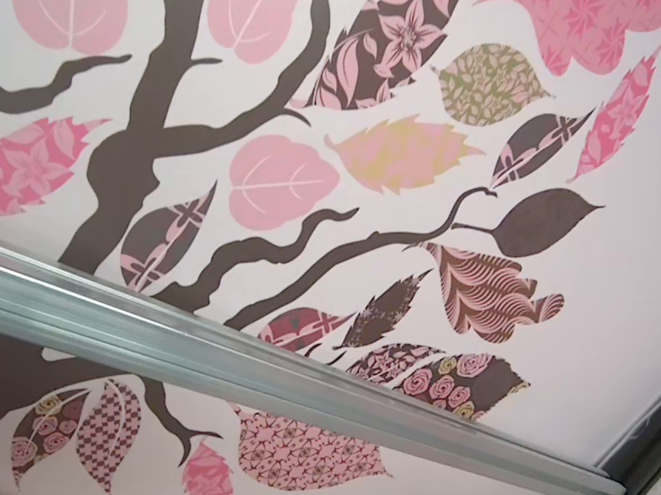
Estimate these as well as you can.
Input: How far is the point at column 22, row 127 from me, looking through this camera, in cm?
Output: 25.5
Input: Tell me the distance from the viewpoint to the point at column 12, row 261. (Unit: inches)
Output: 9.8
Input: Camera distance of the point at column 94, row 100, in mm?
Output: 263
